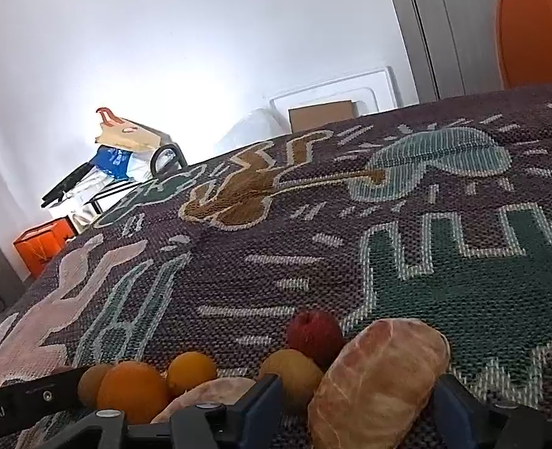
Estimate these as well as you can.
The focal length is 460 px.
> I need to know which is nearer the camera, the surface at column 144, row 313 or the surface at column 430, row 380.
the surface at column 430, row 380
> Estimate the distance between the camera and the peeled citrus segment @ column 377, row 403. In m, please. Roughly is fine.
0.15 m
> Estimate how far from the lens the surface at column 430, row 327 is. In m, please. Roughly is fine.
0.17 m
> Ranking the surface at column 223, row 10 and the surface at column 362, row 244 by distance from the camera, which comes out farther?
the surface at column 223, row 10
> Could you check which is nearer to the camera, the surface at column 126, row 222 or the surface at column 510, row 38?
the surface at column 126, row 222
